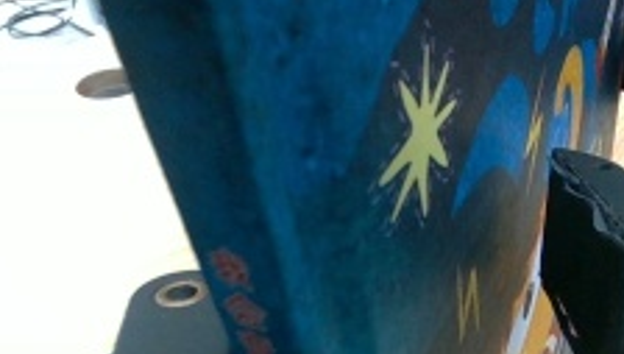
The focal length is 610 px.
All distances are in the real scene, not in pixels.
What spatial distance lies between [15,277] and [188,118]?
313 mm

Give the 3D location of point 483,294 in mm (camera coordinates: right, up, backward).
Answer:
(26, -18, -88)

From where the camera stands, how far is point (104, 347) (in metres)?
0.28

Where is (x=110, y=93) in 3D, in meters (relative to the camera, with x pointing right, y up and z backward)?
(-0.151, 0.063, -0.492)

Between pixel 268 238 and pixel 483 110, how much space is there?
3.9cm

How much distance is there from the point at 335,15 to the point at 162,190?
337mm

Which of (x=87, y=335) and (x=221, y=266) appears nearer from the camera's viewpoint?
(x=221, y=266)

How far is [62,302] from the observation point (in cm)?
30.5

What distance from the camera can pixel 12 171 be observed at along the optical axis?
397mm

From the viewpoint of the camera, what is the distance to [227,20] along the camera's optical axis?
0.132 ft

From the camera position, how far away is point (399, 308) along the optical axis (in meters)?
0.07

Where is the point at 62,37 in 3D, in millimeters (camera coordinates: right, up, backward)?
(-781, 441, -2082)

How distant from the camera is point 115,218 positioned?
0.35 metres

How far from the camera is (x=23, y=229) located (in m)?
0.35

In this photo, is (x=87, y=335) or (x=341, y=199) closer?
(x=341, y=199)

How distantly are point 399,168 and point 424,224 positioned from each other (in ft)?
0.03

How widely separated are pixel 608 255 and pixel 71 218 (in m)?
0.33

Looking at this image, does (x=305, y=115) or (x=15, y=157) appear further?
(x=15, y=157)

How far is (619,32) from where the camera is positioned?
0.564 feet

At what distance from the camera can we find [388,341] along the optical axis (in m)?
0.07

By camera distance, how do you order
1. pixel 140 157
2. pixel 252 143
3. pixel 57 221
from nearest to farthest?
pixel 252 143
pixel 57 221
pixel 140 157

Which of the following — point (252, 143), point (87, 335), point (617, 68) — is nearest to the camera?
point (252, 143)

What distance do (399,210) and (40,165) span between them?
15.01 inches
